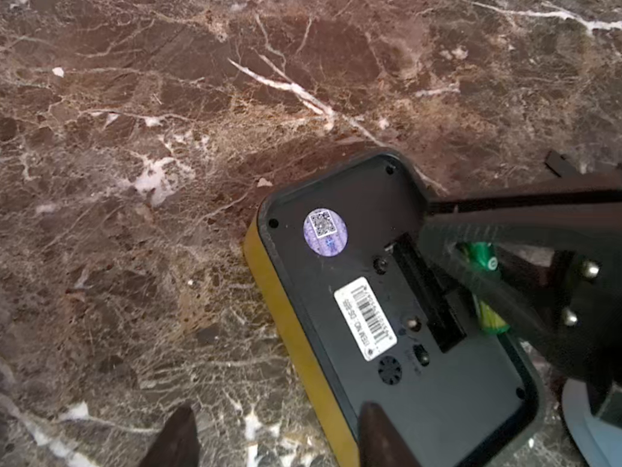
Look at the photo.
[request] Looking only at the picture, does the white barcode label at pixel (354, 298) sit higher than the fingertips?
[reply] Yes.
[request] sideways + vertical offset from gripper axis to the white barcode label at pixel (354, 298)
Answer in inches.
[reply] Right 1.5 inches / down 1.6 inches.
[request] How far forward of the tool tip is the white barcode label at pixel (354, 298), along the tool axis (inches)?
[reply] 3.5 inches.
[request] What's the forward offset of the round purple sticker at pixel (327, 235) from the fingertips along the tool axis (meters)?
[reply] 0.110 meters.
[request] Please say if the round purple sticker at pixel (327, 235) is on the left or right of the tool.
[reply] Right.
